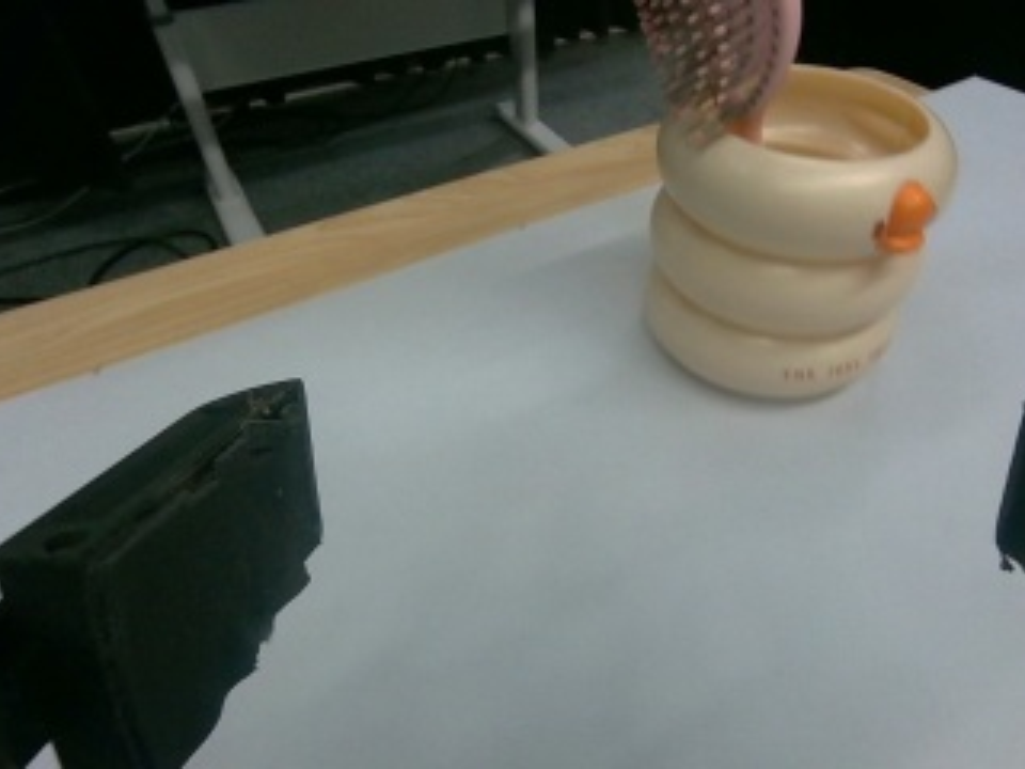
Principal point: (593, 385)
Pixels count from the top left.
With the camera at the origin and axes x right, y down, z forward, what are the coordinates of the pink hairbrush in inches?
(1.5, -4.0, 8.0)

